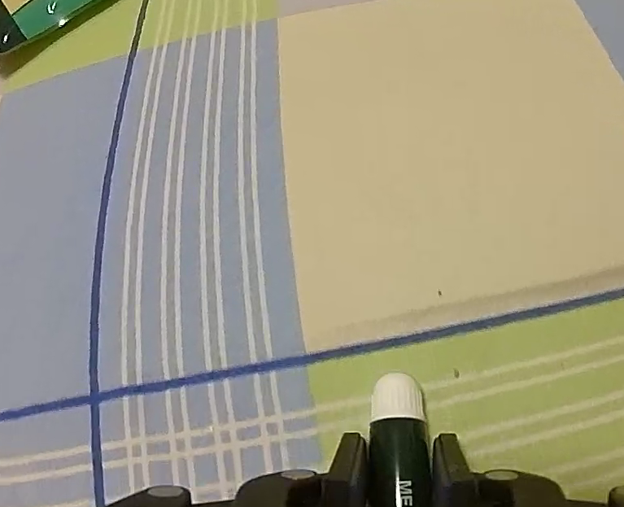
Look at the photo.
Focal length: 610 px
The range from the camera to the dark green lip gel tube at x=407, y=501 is 12 cm.
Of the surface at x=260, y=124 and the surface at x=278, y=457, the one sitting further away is the surface at x=260, y=124.
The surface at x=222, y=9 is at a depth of 29 cm.
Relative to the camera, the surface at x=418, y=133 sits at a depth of 23 cm.
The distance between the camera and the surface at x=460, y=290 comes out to 19 cm.
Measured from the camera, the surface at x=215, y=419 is 18 cm away.
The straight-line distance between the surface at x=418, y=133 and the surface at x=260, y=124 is 6 cm.
